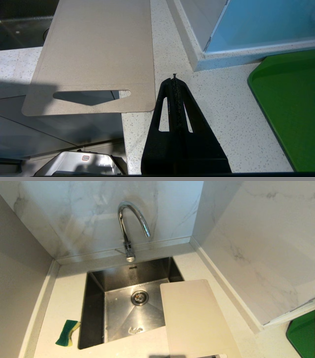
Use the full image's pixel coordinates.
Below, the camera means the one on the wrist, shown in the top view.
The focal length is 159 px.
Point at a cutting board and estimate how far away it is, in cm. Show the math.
Pixel: (98, 46)
Edge pixels: (39, 58), (153, 54)
Size in pixels = √((153 - 39)² + (58 - 54)²) = 114 px
Physical size ≈ 26.0 cm
Depth = focal length × physical size / size in pixels = 159 × 26.0 / 114 = 36.3 cm
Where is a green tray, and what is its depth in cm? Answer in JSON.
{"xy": [287, 103], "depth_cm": 34.1}
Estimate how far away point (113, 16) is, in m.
0.434
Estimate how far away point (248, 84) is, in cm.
35.6
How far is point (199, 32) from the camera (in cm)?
33.2
